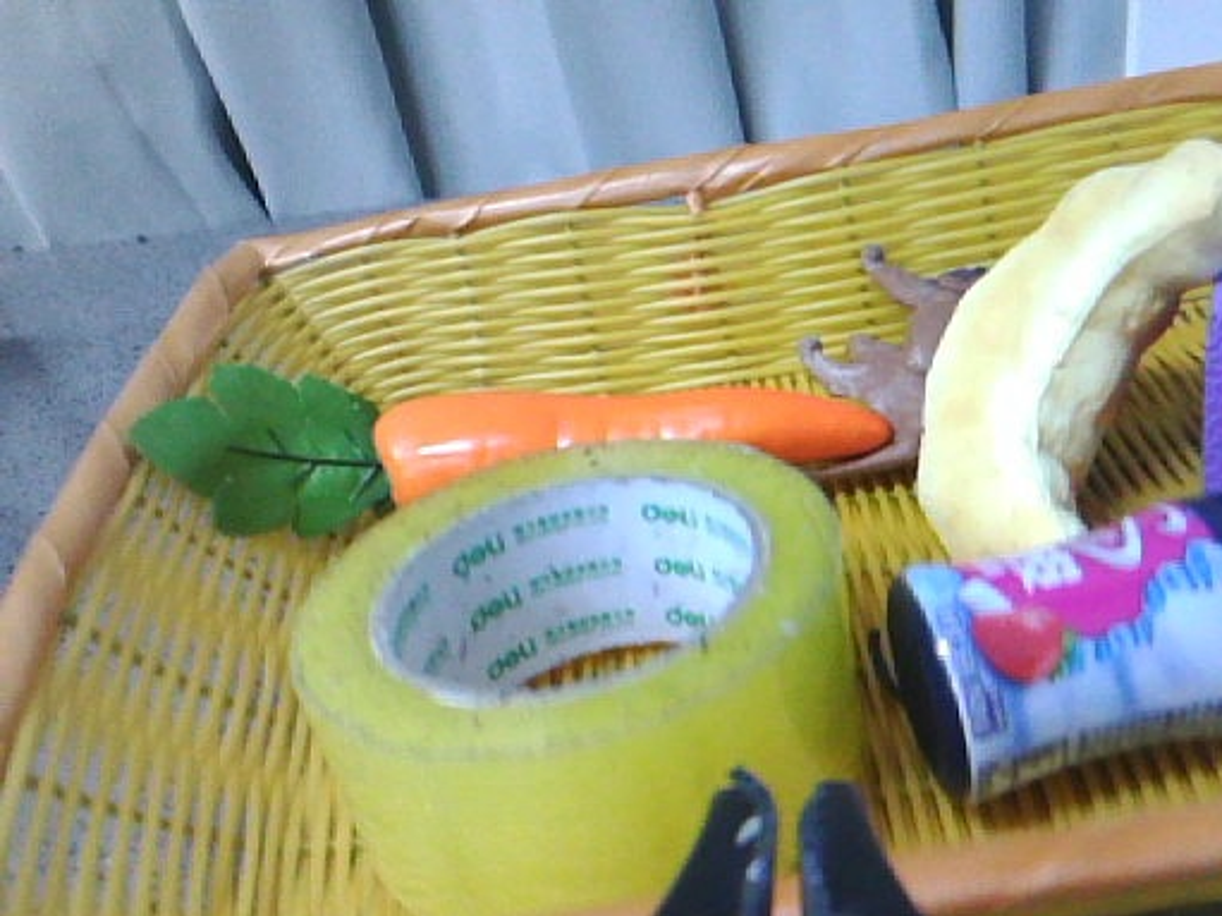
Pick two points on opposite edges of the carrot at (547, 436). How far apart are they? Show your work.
True span ≈ 13.6 cm
Opposite edges: (377, 453), (863, 405)
Span in pixels = √((863 - 377)² + (453 - 405)²) = 488 px
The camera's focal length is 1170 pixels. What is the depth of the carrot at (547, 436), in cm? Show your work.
Depth = focal length × true span / span in pixels = 1170 × 13.6 / 488 = 32.6 cm
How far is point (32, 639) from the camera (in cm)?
24.0
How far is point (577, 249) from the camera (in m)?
0.390
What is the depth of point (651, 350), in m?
0.397
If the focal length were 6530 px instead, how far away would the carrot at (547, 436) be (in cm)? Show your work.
Depth = focal length × true span / span in pixels = 6530 × 13.6 / 488 = 182.0 cm
